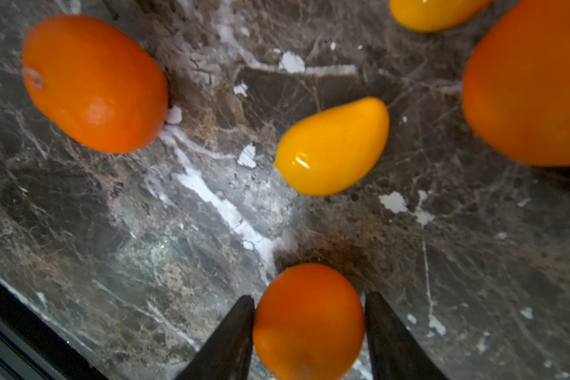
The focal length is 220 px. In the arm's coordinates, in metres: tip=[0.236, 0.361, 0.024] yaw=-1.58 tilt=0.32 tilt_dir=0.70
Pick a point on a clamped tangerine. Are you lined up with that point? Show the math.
Clamped tangerine: at (308, 326)
Where the gripper would land: (308, 306)
Offset right in the picture ≈ 0.003 m
Offset up in the picture ≈ 0.007 m (measured parallel to the ground, though from here the point appears below the landing spot)
Picture right, in the arm's axes = (cos(yaw), sin(yaw)) = (cos(-1.58), sin(-1.58)) = (-0.009, -1.000)
Picture up, in the arm's axes = (-sin(yaw), cos(yaw)) = (1.000, -0.009)
Move = offset right · picture right + offset up · picture up = 0.003 · (-0.009, -1.000) + 0.007 · (1.000, -0.009) = (0.007, -0.003) m
Goal = tip + move = (0.236, 0.361) + (0.007, -0.003) = (0.243, 0.358) m
Distance to move = √(0.007² + (-0.003)²) = 0.008 m
Lined up (within 0.02 m)? 0.008 < 0.02, so yes
